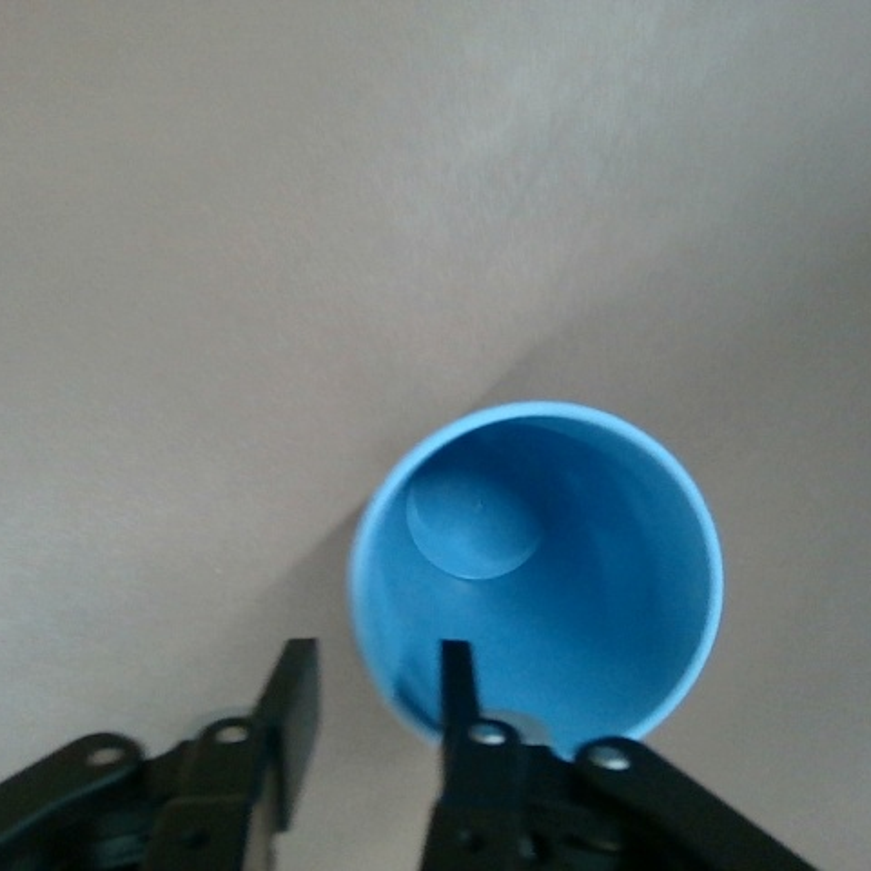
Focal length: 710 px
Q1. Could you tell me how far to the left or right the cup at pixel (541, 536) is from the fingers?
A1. 5.3 centimetres right.

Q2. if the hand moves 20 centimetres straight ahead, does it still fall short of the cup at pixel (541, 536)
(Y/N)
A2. N.

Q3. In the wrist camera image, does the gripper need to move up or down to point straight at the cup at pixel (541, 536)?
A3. Up.

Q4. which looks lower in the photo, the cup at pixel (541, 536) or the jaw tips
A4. The jaw tips.

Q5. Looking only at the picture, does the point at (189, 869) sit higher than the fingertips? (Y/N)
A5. N.

